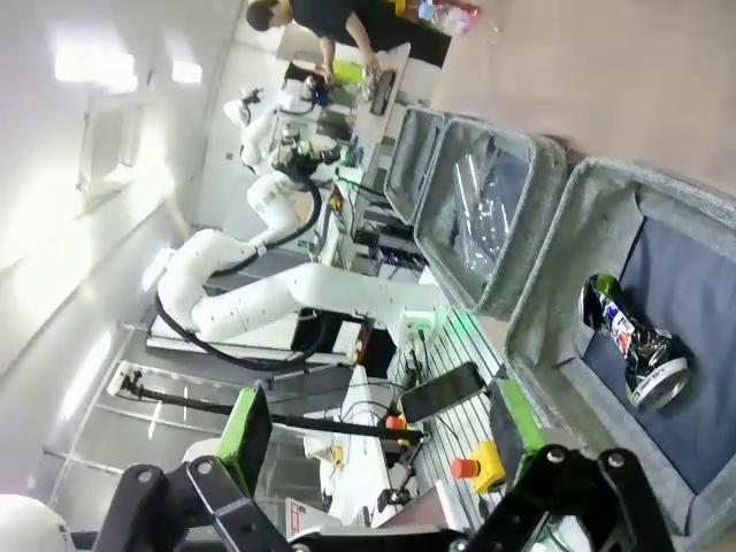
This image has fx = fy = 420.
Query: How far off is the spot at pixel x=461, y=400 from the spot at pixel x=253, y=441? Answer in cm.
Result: 65.6 cm.
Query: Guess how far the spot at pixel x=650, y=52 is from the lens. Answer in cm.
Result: 33.2 cm.
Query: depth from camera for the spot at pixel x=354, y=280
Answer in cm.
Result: 105.4 cm.
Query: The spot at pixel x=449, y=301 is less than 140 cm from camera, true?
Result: Yes.
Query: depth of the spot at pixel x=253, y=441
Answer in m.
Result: 0.118 m.
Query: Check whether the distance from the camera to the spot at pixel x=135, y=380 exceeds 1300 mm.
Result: No.
